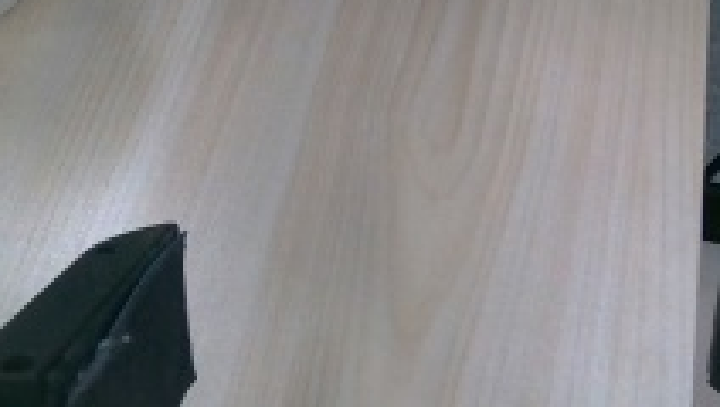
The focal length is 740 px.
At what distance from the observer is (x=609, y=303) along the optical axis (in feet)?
0.592

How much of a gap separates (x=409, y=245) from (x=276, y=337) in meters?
0.039

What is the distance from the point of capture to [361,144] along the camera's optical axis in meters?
0.188

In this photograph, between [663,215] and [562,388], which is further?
[663,215]

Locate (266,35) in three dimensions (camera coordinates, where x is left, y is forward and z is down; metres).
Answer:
(0.025, 0.197, -0.044)

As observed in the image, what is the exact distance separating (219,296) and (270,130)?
1.75 inches

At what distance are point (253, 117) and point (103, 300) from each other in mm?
115

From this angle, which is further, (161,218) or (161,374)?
(161,218)

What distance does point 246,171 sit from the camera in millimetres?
181

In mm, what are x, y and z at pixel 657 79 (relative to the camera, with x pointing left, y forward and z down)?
(-85, 209, -35)

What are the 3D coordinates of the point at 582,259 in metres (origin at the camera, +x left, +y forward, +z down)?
(-0.056, 0.184, 0.014)

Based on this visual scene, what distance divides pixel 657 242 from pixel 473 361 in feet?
0.197

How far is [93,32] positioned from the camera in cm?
19.1

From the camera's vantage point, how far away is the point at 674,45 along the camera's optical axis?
0.705ft

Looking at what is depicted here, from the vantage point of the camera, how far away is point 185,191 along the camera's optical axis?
177 millimetres

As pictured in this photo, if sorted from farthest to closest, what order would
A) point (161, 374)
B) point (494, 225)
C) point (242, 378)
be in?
point (494, 225)
point (242, 378)
point (161, 374)

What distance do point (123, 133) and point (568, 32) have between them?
125mm

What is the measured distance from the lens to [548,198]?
189 mm

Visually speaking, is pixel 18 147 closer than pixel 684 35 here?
Yes

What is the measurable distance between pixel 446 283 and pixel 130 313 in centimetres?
10.9

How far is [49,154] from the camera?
17.7cm

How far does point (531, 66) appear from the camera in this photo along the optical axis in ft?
0.673

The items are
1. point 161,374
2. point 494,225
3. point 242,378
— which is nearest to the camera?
point 161,374
